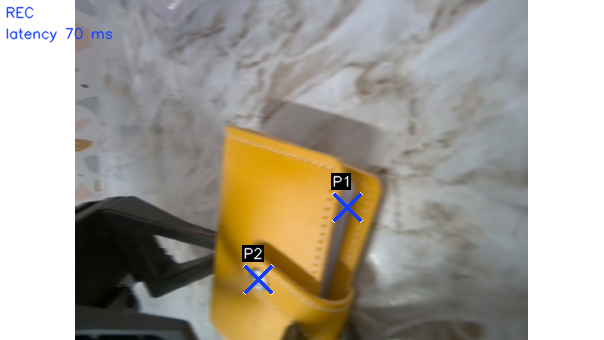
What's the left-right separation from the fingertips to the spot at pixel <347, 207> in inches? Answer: 0.4 inches to the right, roughly.
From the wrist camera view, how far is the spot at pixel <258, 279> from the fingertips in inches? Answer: 1.3 inches in a straight line.
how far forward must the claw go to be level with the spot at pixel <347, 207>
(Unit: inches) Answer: Something like 0.4 inches.
